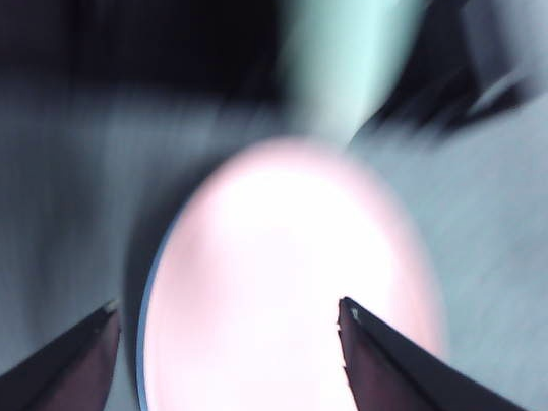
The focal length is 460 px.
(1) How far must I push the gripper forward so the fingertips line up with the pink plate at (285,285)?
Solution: 13.2 cm.
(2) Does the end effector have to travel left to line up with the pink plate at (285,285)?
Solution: No.
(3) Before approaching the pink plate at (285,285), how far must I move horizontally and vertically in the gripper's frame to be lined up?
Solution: Right 3.1 cm, down 6.9 cm.
